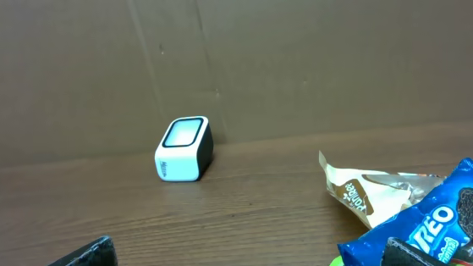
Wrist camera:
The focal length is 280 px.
The blue packet near (440, 224) lies to the gripper's right.
In the pointing direction, the distance still to close between the jaws and the blue packet near (440, 224) is 104 mm.
